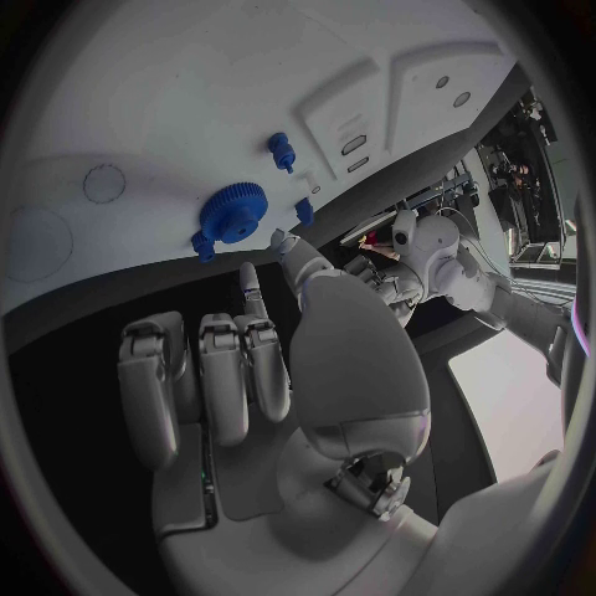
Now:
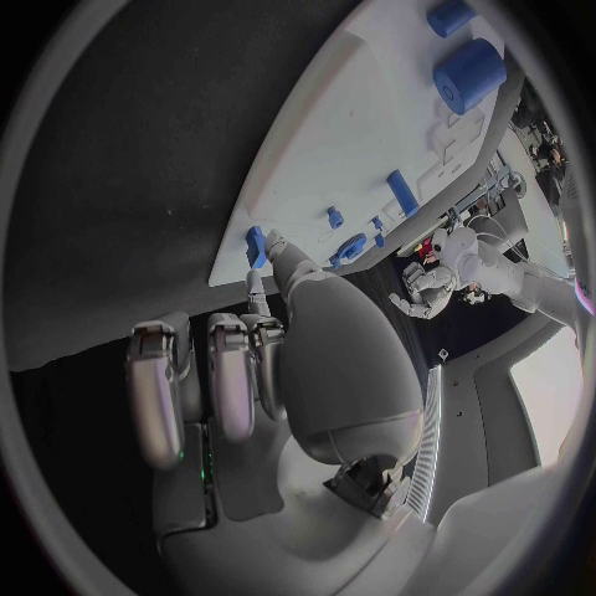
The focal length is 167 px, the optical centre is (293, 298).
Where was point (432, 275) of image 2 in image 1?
[393, 283]
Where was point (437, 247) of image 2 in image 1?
[401, 238]
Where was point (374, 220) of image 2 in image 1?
[272, 143]
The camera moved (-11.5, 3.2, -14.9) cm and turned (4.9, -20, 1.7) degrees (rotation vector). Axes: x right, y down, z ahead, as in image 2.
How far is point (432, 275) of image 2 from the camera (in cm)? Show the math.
Match in image 1: (393, 283)
Lens distortion: too large to triangulate
Depth by eye ≈ 27.9 cm
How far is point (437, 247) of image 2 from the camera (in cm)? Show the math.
Match in image 1: (401, 238)
Lens distortion: too large to triangulate
Depth by eye ≈ 28.9 cm
